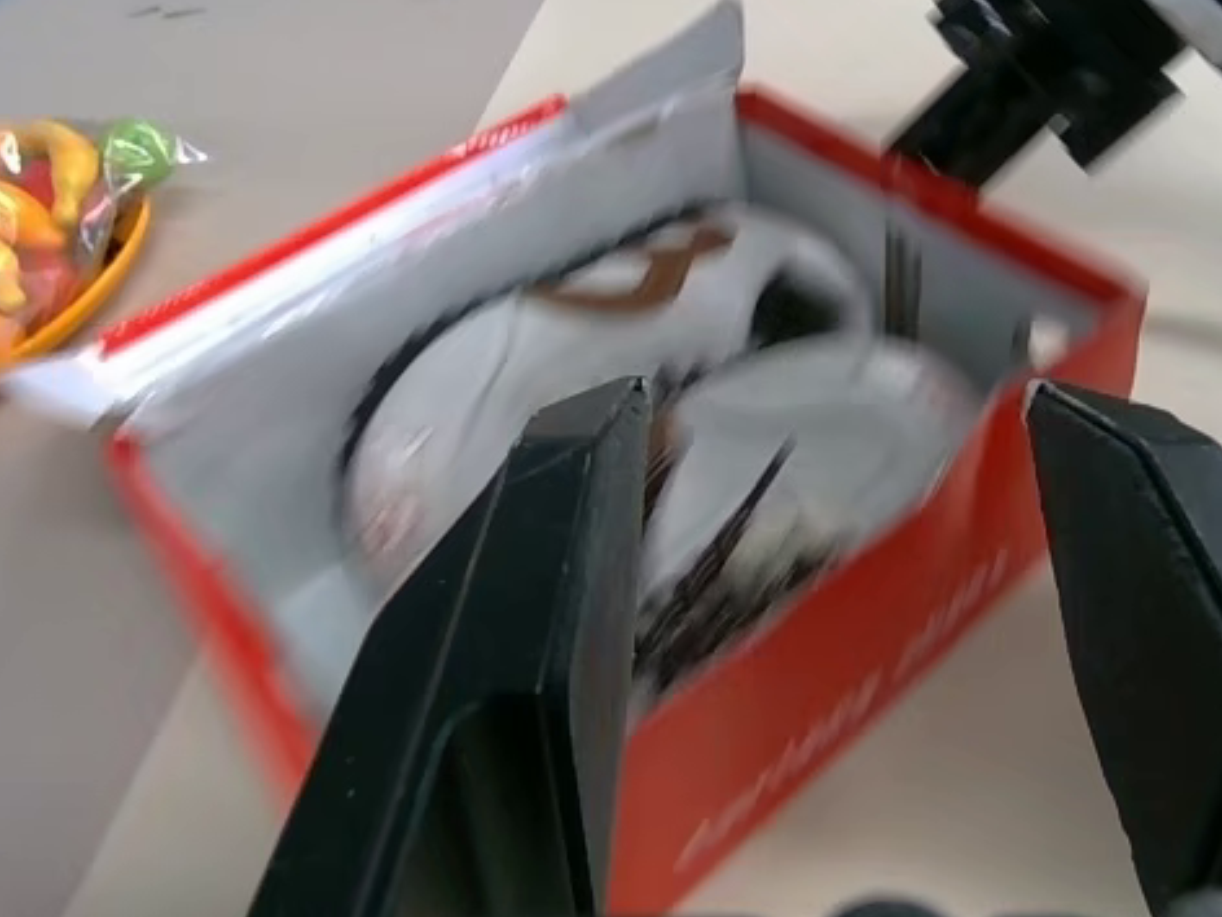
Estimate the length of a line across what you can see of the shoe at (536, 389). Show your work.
Actual span ≈ 14.6 cm
Opposite edges: (344, 495), (817, 237)
Span in the image = √((817 − 344)² + (495 − 237)²) = 539 px
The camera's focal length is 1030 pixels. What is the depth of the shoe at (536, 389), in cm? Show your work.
Depth = focal length × actual span ÷ span in the image = 1030 × 14.6 ÷ 539 = 27.9 cm
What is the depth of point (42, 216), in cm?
38.7
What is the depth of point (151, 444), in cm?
24.2
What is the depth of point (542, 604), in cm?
6.5
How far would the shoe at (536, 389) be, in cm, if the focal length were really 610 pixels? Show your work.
Depth = focal length × actual span ÷ span in the image = 610 × 14.6 ÷ 539 = 16.5 cm
